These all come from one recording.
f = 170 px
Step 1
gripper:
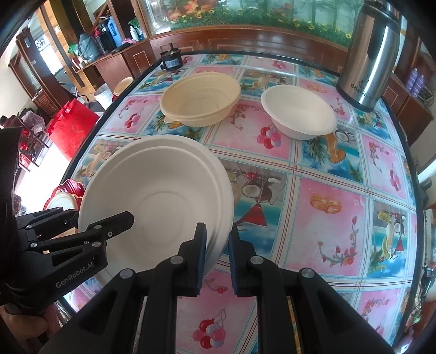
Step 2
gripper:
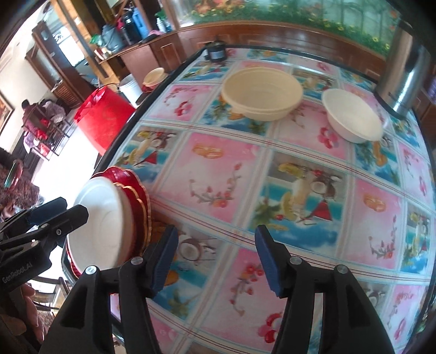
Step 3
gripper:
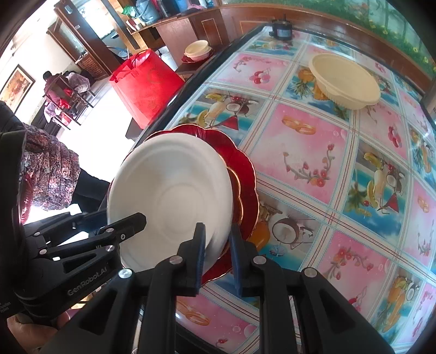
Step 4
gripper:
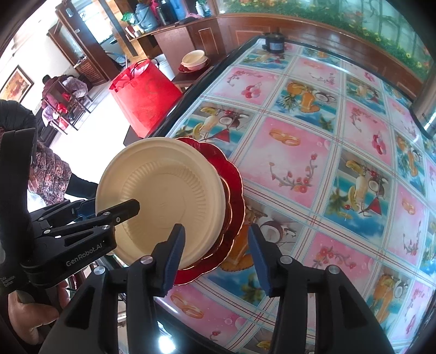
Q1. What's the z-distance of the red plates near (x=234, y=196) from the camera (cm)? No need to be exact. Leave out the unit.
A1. 19

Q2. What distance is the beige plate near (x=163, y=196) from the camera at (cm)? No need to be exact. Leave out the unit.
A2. 18

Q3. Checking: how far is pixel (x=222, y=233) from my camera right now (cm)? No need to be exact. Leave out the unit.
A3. 17

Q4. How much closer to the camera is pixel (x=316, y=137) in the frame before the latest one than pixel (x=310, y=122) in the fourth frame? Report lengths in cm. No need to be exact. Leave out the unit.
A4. 5

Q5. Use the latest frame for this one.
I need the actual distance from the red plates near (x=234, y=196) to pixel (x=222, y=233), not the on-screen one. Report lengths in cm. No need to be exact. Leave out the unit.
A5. 4

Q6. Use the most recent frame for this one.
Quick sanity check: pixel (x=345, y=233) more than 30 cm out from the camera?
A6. no

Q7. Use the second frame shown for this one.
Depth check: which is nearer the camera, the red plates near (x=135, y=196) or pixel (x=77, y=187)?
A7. red plates near (x=135, y=196)

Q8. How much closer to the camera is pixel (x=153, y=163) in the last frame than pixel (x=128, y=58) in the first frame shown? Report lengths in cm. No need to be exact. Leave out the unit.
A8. 75

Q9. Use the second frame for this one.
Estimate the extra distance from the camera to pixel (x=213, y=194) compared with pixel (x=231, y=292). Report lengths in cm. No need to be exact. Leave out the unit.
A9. 6

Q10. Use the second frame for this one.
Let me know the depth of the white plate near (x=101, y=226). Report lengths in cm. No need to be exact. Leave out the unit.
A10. 19

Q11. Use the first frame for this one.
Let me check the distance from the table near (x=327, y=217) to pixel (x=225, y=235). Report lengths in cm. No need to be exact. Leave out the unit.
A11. 17

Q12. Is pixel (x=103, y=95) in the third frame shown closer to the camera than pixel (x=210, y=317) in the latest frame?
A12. no

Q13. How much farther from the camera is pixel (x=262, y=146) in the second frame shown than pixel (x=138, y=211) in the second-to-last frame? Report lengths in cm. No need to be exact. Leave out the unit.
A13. 9

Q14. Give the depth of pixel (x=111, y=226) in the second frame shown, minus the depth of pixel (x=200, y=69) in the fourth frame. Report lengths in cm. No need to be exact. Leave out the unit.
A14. -63

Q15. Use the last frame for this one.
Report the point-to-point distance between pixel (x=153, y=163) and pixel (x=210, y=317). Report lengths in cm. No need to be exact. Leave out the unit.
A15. 21

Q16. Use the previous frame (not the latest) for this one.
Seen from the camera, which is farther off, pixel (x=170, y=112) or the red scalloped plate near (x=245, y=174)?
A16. pixel (x=170, y=112)

